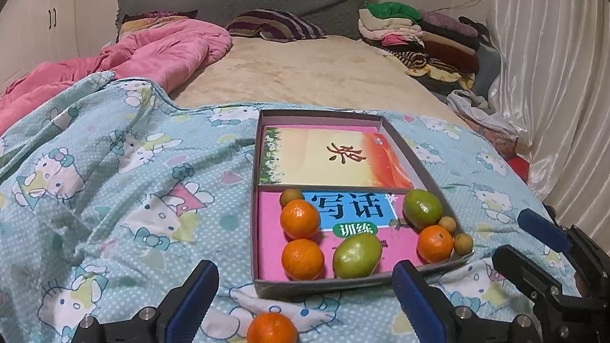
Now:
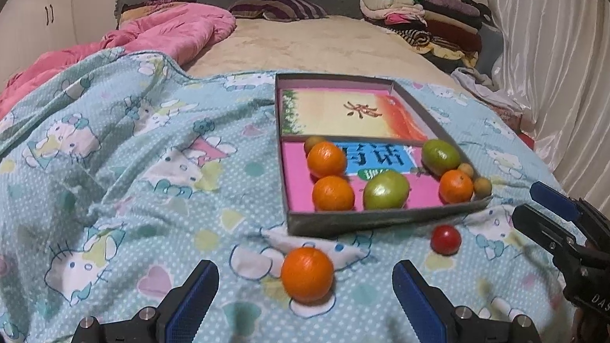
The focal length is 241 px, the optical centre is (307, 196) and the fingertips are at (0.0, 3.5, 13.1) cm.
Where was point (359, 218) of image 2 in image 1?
[326, 284]
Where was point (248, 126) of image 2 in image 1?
[227, 172]
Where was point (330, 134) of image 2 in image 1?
[309, 184]
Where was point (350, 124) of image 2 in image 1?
[331, 171]
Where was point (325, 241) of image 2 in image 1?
[291, 305]
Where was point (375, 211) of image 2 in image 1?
[342, 280]
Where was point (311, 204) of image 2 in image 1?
[281, 267]
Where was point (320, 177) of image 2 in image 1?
[292, 239]
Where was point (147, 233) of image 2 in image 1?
[127, 283]
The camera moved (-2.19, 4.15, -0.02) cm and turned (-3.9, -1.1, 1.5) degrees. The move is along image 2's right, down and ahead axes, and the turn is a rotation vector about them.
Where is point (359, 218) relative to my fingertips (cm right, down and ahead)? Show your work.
In image 1: (326, 284)
Lens distortion: too large to triangulate
Estimated depth ≈ 19.1 cm
Right of the camera = (x - centre x) * depth / focal length = (359 - 307) * 19.1 / 241 = 4.1 cm
Down from the camera = (y - centre y) * depth / focal length = (218 - 196) * 19.1 / 241 = 1.7 cm
From the fingertips = (right, down, depth) - fingertips = (4.1, 1.7, 19.1) - (0.0, 3.5, 13.1) = (4.1, -1.8, 6.0) cm
Between the fingers? no
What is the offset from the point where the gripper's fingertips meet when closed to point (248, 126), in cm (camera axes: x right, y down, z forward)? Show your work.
In image 1: (227, 172)
Lens distortion: too large to triangulate
Estimated depth ≈ 29.5 cm
Right of the camera ≈ -7.6 cm
Down from the camera ≈ -9.1 cm
From the fingertips = (right, down, depth) - fingertips = (-7.6, -9.1, 29.5) - (0.0, 3.5, 13.1) = (-7.6, -12.6, 16.4) cm
Between the fingers? no
